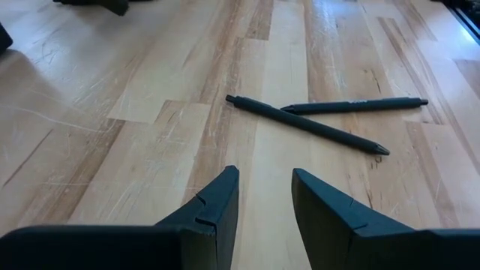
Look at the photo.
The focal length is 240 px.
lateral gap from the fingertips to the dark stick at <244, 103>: left: 9 millimetres
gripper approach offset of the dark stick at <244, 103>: 126 millimetres
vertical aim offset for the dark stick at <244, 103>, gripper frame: up: 7 millimetres
